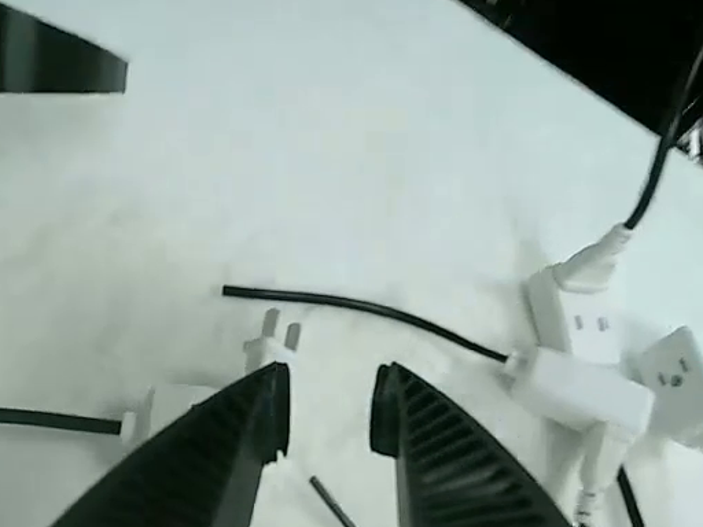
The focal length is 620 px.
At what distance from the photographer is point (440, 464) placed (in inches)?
3.94

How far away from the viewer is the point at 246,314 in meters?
0.273

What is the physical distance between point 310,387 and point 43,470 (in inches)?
4.16

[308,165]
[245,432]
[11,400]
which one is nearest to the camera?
[245,432]

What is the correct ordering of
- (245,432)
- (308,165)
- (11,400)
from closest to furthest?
(245,432)
(11,400)
(308,165)

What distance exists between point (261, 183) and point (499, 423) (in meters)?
0.162

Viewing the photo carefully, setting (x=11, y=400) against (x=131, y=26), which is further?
(x=131, y=26)

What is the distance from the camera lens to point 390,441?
0.120 m

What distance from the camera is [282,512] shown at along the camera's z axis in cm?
23.1

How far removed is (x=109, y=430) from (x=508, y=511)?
0.176 metres

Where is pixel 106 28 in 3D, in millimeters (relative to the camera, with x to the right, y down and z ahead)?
(-138, -132, 347)

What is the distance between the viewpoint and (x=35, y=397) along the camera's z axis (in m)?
0.229

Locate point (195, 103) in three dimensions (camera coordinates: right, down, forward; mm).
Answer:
(-84, -87, 335)

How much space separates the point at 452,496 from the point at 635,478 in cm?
22.5

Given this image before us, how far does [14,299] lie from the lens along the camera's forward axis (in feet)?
0.814

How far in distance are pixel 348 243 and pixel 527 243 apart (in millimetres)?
100

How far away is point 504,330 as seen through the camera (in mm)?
304

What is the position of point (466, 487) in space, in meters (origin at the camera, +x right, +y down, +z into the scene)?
(0.017, 0.034, 0.095)

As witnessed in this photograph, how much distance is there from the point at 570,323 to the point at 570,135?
0.156 metres

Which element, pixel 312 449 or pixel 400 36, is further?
pixel 400 36

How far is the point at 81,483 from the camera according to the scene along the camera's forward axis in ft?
0.714

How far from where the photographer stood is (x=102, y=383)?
0.239 meters
